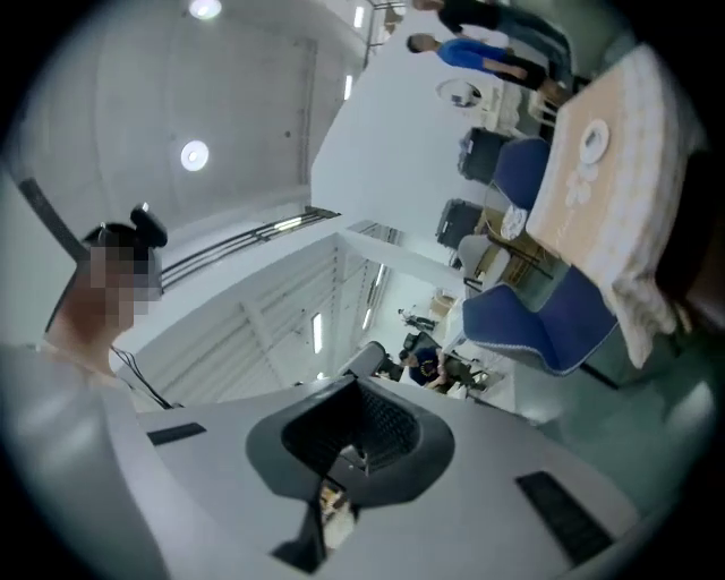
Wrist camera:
Prompt: Pick the nearer of the spot at <468, 193> and the spot at <459, 248>. Answer in a sentence.
Response: The spot at <459, 248> is the nearer one.

Prompt: Between the spot at <433, 171> and the spot at <244, 246>, how far is it? Answer in a sentence.
Response: I'd say 9.5 ft.

Prompt: What's the depth to the spot at <295, 155>? Tell me briefly.
Response: Looks like 13.9 ft.

Prompt: Is the spot at <401, 179> more remote from the camera than the spot at <266, 188>?
Response: no

Prompt: From the camera, how far is the spot at <244, 246>? Answer in a sentence.
Response: It's roughly 6.8 ft from the lens.

